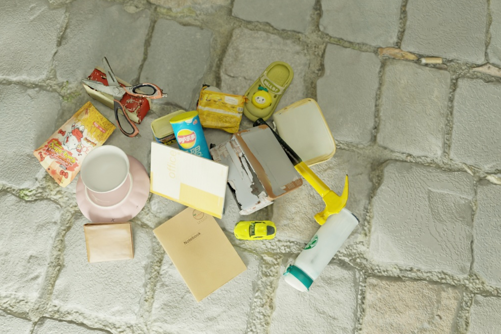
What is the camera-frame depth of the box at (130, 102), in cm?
119.2
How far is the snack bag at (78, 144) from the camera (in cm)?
118.7
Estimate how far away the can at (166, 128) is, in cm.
117.4
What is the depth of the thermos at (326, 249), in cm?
110.6
